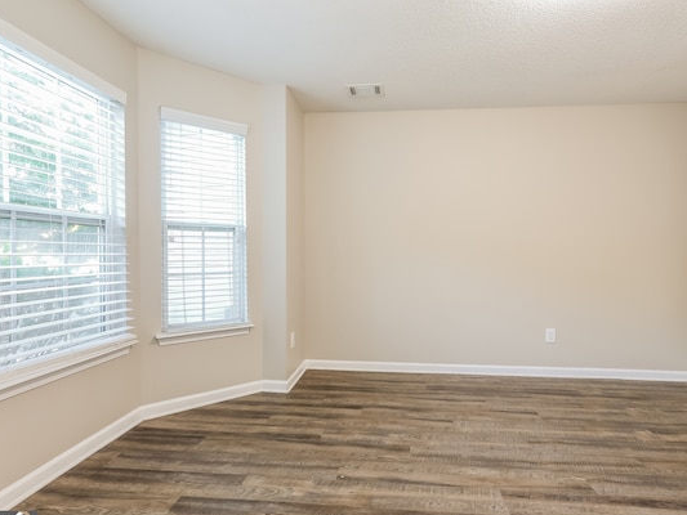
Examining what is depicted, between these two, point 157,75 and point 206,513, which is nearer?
point 206,513

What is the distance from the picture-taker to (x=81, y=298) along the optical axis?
234 cm

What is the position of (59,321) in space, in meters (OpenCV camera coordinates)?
(-1.49, 0.34, 2.18)

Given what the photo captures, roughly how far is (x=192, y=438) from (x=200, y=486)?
0.58 m

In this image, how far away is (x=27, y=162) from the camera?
2.02 meters

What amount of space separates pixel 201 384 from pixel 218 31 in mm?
2483

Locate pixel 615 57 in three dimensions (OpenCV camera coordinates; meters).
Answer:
(1.90, -1.39, 2.64)

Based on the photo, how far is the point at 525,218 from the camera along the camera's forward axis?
3.65 meters

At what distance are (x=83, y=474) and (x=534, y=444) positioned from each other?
99.6 inches

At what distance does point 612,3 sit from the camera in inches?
82.4

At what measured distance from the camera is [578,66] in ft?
9.17

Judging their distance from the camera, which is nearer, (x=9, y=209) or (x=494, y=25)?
(x=9, y=209)

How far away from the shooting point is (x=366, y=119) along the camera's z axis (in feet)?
12.7

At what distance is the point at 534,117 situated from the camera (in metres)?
3.62

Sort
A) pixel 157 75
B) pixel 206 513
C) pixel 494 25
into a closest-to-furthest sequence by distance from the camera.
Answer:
pixel 206 513, pixel 494 25, pixel 157 75

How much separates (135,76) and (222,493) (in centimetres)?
268

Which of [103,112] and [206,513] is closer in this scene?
[206,513]

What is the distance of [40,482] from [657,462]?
3.23 m

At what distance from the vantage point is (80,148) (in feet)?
7.68

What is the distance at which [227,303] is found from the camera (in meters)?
3.20

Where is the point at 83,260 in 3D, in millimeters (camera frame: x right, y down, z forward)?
(-1508, 20, 2388)

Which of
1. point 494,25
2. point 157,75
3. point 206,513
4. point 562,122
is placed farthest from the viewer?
point 562,122

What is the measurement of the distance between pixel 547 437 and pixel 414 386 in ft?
3.98
